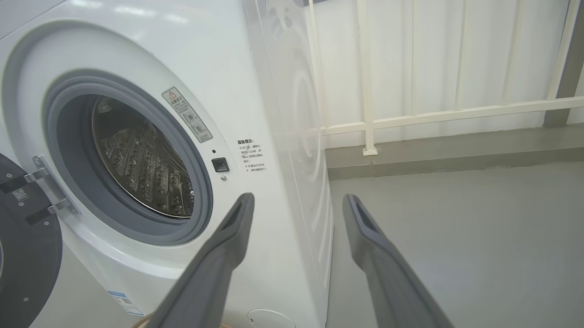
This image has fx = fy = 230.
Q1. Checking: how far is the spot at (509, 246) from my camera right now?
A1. Around 23.2 inches.

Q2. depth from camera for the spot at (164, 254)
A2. Around 18.3 inches.

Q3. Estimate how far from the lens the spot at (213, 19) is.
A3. Around 8.9 inches.

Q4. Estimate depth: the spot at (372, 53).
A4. Around 36.4 inches.

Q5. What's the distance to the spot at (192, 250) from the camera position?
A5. Around 17.3 inches.

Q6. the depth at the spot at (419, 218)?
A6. Around 30.1 inches.

